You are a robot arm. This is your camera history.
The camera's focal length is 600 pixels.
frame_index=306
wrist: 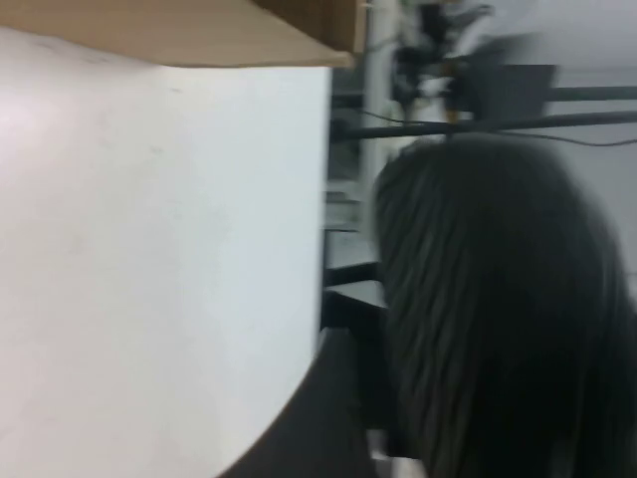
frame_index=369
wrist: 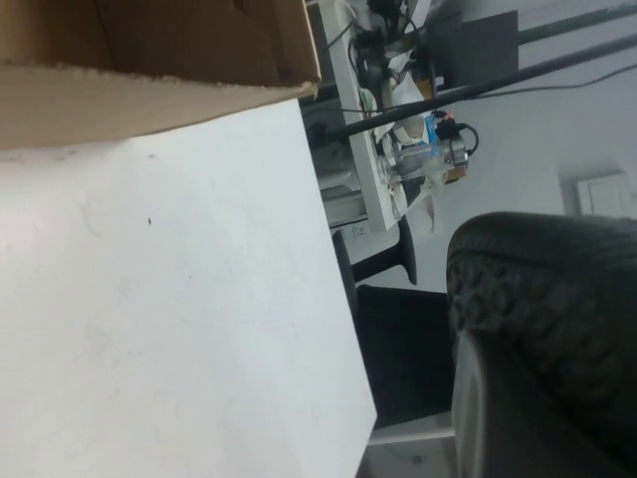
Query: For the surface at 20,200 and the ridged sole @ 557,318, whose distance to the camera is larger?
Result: the surface at 20,200
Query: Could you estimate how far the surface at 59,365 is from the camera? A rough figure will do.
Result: 29 centimetres
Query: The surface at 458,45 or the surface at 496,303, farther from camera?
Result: the surface at 458,45
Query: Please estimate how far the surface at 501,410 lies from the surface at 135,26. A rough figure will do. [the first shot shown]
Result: 22 centimetres
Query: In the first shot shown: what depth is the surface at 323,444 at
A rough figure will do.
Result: 7 centimetres
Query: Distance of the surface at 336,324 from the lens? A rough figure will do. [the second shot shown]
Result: 74 centimetres
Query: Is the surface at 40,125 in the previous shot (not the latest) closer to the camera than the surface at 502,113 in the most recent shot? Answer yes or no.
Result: yes
